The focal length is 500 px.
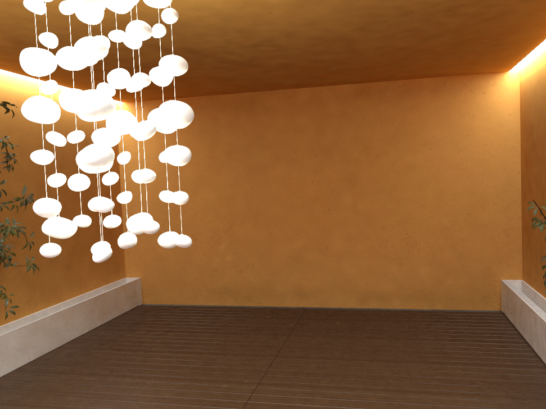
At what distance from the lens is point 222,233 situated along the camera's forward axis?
712 cm

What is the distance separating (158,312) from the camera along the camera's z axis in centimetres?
689

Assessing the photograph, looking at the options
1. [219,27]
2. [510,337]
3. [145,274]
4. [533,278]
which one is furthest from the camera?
[145,274]

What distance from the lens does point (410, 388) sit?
4.11m

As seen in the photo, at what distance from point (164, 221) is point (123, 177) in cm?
91

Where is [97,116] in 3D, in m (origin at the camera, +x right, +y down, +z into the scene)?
(-0.65, -0.33, 1.86)

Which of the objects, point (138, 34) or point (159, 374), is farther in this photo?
point (159, 374)

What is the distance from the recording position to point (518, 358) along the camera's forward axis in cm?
466

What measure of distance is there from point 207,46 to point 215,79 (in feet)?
4.77

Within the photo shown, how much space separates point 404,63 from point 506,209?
2320mm

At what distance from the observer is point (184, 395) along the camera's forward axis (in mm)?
4176

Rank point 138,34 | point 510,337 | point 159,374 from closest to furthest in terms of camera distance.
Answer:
point 138,34 < point 159,374 < point 510,337

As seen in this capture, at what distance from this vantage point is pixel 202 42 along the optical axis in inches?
171

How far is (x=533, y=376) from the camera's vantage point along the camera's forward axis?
4251mm

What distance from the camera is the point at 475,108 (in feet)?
20.5

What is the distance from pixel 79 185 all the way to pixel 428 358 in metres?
3.77

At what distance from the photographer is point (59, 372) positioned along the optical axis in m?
4.81

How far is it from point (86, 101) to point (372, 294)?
5.49 m

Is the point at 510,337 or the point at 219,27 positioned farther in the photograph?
the point at 510,337

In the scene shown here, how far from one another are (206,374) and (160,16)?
3.10 meters

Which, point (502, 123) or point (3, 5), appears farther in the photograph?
point (502, 123)

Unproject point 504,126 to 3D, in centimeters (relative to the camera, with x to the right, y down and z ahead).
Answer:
(288, -98, 618)

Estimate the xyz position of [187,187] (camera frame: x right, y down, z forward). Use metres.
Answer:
(-1.23, -0.24, 7.20)
